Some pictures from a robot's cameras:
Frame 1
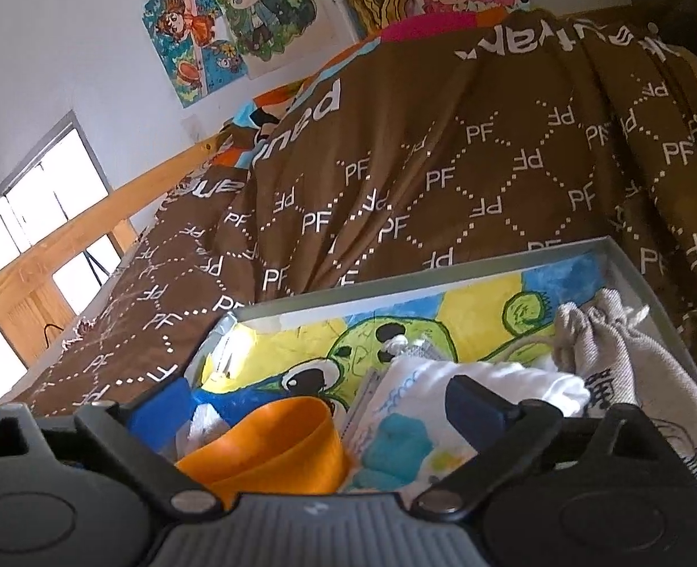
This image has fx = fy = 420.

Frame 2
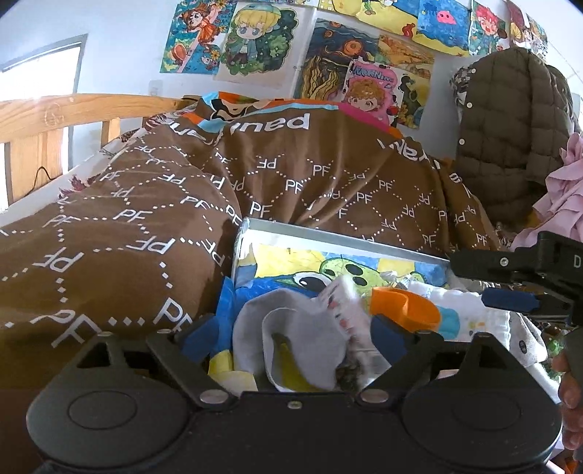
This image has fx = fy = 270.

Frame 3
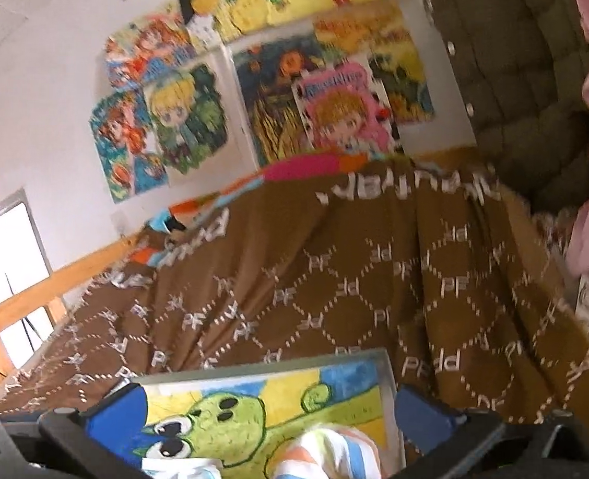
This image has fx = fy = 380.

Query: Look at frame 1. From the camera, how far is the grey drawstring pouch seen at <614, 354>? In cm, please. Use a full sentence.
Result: The distance from the camera to the grey drawstring pouch seen at <614, 354> comes out to 15.2cm.
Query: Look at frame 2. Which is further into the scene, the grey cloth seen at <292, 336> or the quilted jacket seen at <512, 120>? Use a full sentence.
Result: As for the grey cloth seen at <292, 336> and the quilted jacket seen at <512, 120>, the farther away is the quilted jacket.
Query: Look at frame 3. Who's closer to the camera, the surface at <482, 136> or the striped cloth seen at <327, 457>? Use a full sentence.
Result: For the surface at <482, 136> versus the striped cloth seen at <327, 457>, closer to the camera is the striped cloth seen at <327, 457>.
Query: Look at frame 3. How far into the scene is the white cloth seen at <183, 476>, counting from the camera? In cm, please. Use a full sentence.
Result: The white cloth seen at <183, 476> is at a depth of 26.5cm.
